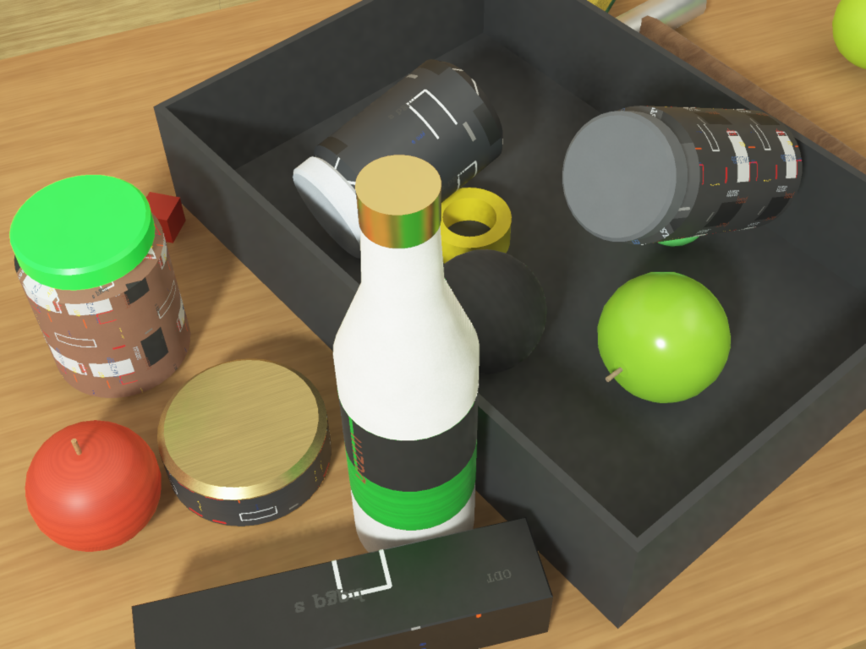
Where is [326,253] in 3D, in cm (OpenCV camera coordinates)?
(-6.3, -4.3, 69.5)

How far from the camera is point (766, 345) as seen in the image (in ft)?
2.122

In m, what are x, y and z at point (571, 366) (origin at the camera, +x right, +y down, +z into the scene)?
(0.076, 0.023, 0.639)

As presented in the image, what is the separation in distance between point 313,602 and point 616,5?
52.5 cm

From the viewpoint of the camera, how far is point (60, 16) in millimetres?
930

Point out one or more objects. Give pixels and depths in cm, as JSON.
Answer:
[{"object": "box", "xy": [371, 600], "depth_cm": 51.4}, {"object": "jar", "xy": [101, 285], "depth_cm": 56.3}]

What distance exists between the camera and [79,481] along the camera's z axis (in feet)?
1.753

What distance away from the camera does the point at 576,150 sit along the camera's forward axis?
1.798 ft

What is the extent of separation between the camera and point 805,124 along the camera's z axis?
0.728 metres

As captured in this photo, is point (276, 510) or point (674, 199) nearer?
point (674, 199)

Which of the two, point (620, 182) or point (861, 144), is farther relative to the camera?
point (861, 144)

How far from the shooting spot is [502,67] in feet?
2.634

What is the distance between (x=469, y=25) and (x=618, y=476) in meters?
0.367

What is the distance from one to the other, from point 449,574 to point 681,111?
244mm

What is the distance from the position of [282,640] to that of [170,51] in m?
0.476

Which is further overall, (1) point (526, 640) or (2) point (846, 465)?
(2) point (846, 465)

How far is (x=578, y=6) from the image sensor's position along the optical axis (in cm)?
73.2

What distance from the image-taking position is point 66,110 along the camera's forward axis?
0.785m
